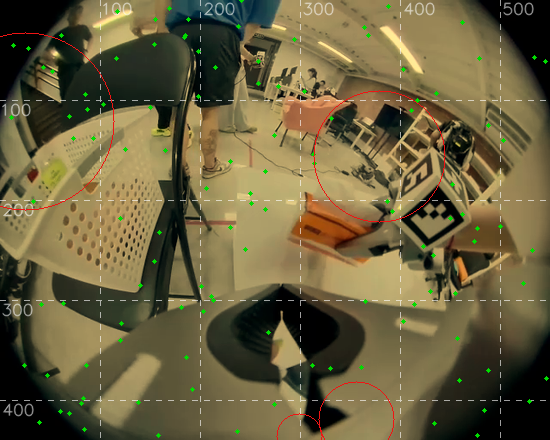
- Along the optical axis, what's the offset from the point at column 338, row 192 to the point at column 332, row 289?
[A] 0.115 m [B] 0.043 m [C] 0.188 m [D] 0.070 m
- [B]
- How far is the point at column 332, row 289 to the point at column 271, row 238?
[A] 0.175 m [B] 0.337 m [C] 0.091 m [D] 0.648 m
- [A]
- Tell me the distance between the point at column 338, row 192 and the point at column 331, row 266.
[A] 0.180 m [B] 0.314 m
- [A]
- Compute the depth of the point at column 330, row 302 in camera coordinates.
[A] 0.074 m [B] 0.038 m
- [A]
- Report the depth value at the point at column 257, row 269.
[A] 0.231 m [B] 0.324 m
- [A]
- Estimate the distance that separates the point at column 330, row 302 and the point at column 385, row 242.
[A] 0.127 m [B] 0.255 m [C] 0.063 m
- [A]
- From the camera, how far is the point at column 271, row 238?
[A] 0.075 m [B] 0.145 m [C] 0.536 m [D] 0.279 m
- [D]
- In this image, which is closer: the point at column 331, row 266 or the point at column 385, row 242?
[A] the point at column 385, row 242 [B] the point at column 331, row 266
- [A]
